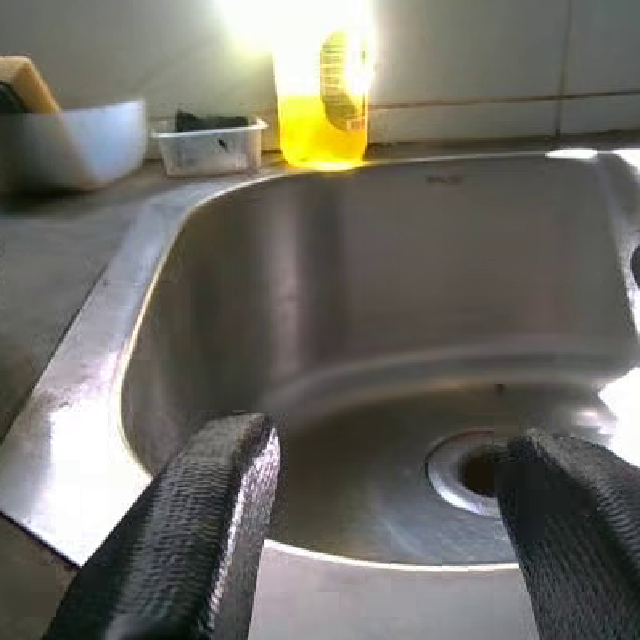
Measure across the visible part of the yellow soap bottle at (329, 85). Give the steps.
Actual size ≈ 7.0 cm
Edges: (275, 85), (369, 85)
Apparent size = 369 - 275 = 94 px
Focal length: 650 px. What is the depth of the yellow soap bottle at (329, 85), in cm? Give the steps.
Distance from the camera = focal length * actual size / apparent size = 650 * 7.0 / 94 = 48.4 cm
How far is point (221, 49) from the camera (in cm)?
51.5
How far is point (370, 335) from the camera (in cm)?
56.2
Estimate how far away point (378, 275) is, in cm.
54.2
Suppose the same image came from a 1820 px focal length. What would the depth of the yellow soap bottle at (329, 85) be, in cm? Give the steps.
Distance from the camera = focal length * actual size / apparent size = 1820 * 7.0 / 94 = 135.5 cm
